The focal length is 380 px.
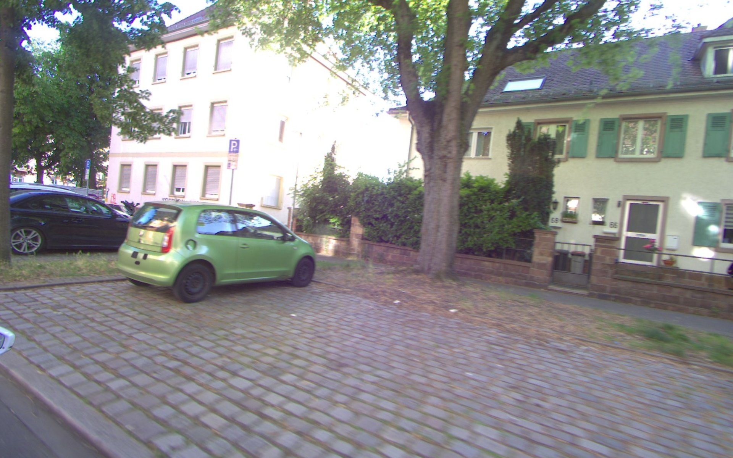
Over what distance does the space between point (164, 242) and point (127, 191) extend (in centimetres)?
2055

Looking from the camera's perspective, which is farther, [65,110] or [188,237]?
[65,110]

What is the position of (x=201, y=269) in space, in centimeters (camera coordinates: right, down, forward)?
(-250, 43, 563)

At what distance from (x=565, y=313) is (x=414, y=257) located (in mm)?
6236

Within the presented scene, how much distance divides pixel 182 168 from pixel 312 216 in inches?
380

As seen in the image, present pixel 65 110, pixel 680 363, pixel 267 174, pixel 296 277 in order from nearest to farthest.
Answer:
pixel 680 363 < pixel 296 277 < pixel 267 174 < pixel 65 110

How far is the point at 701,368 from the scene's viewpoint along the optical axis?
4.90m

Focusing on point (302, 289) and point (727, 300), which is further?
point (727, 300)

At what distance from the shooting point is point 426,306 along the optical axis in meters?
6.86

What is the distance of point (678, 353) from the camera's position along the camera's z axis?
5.24 meters

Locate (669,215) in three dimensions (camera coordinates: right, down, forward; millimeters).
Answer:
(9954, -767, 12424)

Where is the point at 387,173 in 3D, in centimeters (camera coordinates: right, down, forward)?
(66, -220, 1308)

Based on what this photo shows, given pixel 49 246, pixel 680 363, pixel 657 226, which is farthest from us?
pixel 657 226

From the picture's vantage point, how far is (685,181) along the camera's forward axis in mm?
12269

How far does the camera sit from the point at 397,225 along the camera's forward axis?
13.0 m

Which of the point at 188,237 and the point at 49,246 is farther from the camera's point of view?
the point at 49,246

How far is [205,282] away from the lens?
18.8 ft

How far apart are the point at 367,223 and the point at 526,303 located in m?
7.46

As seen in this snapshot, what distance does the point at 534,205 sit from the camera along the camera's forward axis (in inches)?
424

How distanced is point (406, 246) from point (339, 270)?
4244 millimetres

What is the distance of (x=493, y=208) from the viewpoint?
11.7 metres

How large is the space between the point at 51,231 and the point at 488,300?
374 inches

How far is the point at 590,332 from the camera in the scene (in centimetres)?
596
